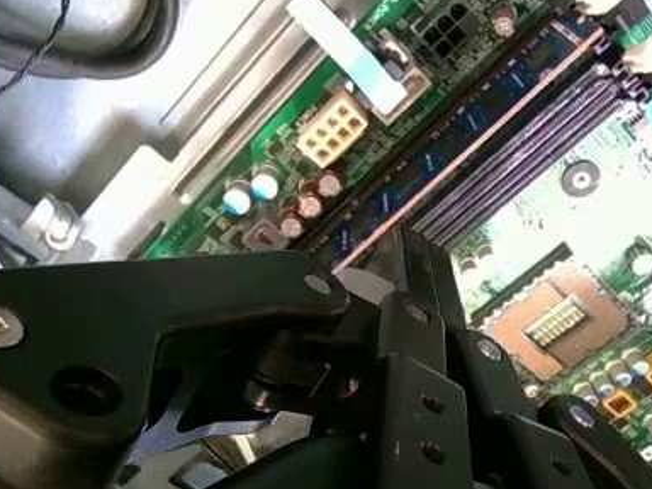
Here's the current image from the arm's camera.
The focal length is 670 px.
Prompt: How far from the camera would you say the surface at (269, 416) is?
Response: ~0.106 metres

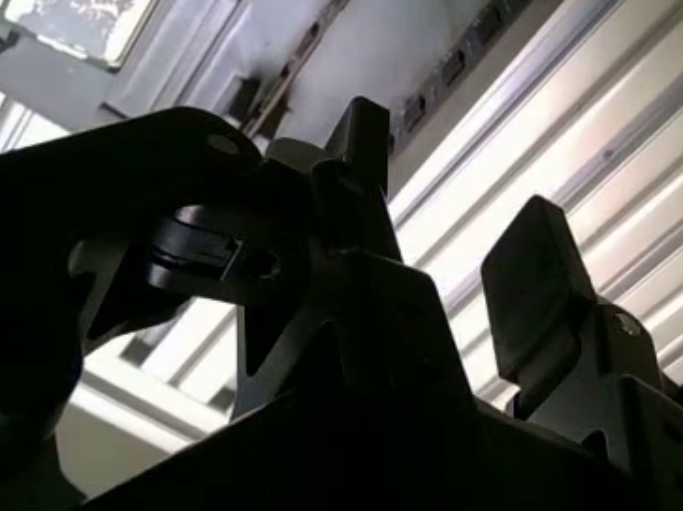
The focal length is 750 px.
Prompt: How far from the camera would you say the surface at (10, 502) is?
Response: ~0.069 metres

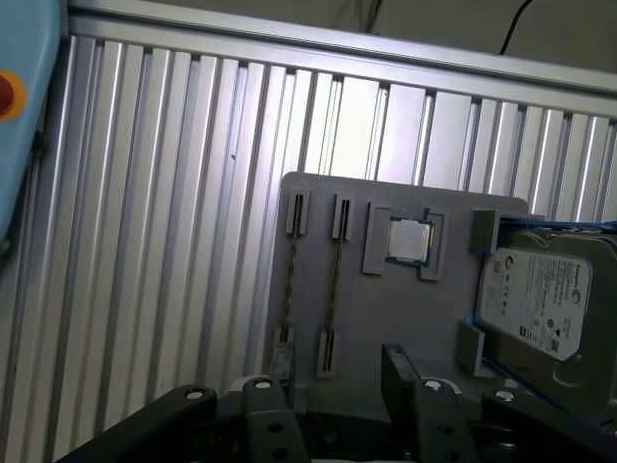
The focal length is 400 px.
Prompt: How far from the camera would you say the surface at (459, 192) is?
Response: ~0.325 metres

